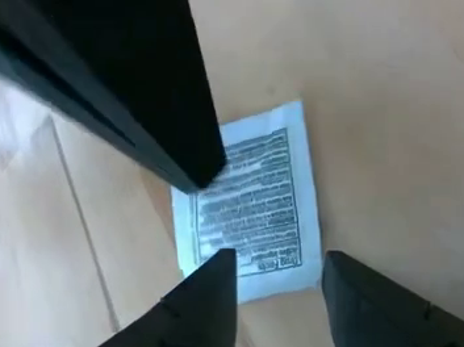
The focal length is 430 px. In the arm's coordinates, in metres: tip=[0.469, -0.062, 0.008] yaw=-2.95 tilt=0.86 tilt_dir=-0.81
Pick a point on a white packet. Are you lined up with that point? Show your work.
White packet: at (247, 204)
Spot straight below the gripper: (283, 268)
Offset right in the image: about -0.004 m
Offset up in the image: about 0.015 m
Image right, in the arm's axes = (cos(yaw), sin(yaw)) = (cos(-2.95), sin(-2.95)) = (-0.982, -0.190)
Image up, in the arm's axes = (-sin(yaw), cos(yaw)) = (0.190, -0.982)
Move = offset right * image right + offset up * image up = -0.004 * (-0.982, -0.190) + 0.015 * (0.190, -0.982) = (0.007, -0.014) m
Goal = tip + move = (0.469, -0.062) + (0.007, -0.014) = (0.476, -0.076) m
Distance to move = sqrt(0.007^2 + (-0.014)^2) = 0.016 m
Lined up (within 0.02 m)? 0.016 < 0.02, so yes
